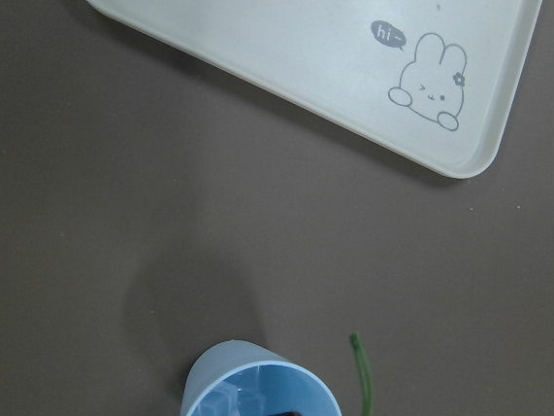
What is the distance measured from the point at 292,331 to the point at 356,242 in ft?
0.237

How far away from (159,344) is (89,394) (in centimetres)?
4.5

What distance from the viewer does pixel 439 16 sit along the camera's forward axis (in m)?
0.329

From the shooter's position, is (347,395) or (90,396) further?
(347,395)

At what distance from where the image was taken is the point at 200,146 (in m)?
0.277

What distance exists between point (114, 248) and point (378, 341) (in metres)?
0.181

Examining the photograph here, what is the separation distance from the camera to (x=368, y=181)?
1.008 feet

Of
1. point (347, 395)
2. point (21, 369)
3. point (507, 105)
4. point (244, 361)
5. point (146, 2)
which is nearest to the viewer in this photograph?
point (244, 361)

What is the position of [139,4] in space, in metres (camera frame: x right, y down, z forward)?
(-0.083, -0.123, 0.270)

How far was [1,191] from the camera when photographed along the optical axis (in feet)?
0.807

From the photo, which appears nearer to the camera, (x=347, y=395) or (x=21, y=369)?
(x=21, y=369)

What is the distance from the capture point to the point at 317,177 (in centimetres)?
29.7

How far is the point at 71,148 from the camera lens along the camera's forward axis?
25.7cm

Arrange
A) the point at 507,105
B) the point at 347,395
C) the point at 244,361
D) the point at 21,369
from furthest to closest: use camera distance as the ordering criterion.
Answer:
the point at 507,105 > the point at 347,395 > the point at 21,369 > the point at 244,361

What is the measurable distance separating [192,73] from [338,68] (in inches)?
3.84

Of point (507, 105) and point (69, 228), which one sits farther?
point (507, 105)

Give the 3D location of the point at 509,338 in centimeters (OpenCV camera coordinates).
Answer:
(17.1, 9.6, 33.3)

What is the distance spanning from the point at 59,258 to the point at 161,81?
0.390 feet

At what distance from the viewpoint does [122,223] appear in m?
0.263

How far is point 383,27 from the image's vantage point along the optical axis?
0.315 m

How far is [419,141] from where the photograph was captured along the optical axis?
318 millimetres

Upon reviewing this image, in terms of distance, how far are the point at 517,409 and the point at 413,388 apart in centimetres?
9.0

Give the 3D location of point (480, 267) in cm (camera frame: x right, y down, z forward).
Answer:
(14.8, 4.3, 32.9)
